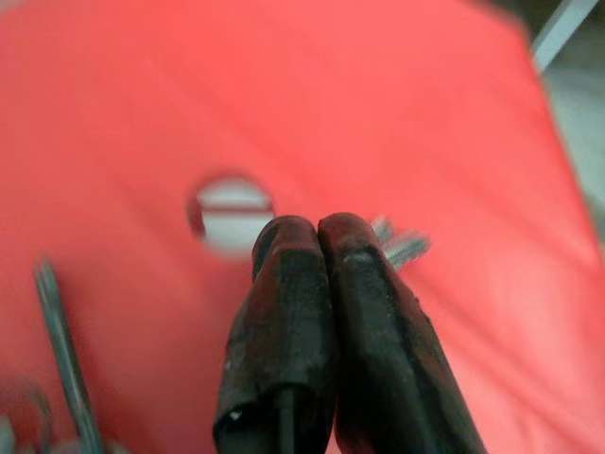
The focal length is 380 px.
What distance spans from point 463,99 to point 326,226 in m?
0.105

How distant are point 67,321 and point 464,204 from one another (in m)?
0.131

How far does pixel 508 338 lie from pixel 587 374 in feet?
0.072

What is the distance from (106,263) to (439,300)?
0.103 m

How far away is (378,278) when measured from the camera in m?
0.064

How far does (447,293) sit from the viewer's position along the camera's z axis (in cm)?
11.6

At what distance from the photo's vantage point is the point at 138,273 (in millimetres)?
116

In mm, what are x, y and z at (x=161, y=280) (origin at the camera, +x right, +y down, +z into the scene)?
(-43, 17, 115)

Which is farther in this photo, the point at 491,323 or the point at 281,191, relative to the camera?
the point at 281,191

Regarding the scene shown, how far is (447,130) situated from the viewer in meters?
0.148

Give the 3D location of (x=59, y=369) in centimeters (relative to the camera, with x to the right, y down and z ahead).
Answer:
(-6.5, 3.8, 10.0)

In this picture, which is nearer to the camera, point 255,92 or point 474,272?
point 474,272

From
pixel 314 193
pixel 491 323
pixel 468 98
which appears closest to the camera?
pixel 491 323

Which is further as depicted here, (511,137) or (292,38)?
(292,38)

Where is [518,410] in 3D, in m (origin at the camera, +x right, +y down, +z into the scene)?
(0.058, 0.050, 0.101)

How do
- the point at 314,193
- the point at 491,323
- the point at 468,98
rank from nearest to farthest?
1. the point at 491,323
2. the point at 314,193
3. the point at 468,98

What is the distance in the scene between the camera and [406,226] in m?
0.127

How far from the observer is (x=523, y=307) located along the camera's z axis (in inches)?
4.54

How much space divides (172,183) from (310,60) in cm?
8.1

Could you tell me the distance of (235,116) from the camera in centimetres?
14.6

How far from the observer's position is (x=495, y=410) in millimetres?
101

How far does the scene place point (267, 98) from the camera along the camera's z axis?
0.151 m
